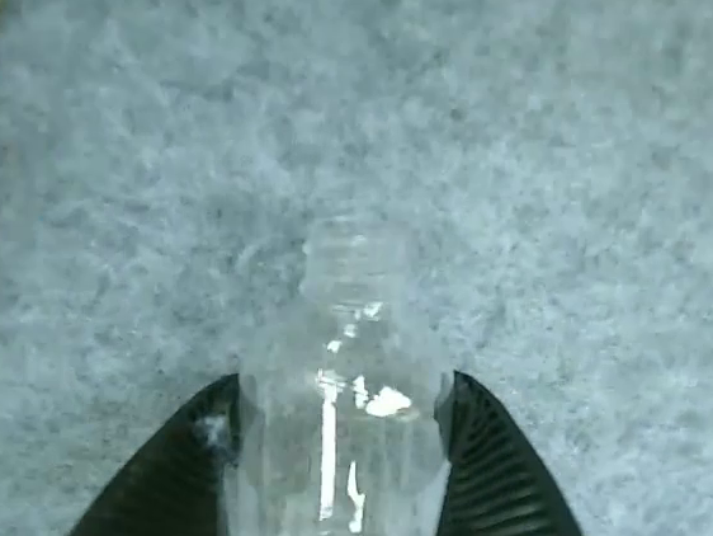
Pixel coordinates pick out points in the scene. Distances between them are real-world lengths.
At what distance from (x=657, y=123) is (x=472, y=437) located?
0.236 ft

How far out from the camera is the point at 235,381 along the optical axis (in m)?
0.118

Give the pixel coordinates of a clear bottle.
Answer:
(348,295)

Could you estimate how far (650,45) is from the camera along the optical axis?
0.361 ft

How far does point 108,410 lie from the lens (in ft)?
0.428

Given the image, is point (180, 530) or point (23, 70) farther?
point (23, 70)

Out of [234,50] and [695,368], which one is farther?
[695,368]

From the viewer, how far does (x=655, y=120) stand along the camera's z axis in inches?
4.50

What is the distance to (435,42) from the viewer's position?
4.27 inches

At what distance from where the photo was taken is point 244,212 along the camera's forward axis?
0.384 ft

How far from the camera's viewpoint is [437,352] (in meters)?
0.124

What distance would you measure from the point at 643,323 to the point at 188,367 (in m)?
0.102

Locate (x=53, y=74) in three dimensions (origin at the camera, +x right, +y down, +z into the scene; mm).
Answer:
(-56, -36, 108)

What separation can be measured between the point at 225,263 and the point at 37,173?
1.56 inches

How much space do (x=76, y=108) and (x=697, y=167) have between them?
12.3 centimetres

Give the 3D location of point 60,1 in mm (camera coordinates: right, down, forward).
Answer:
(-53, -48, 104)

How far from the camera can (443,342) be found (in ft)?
0.410

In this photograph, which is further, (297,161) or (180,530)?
(297,161)
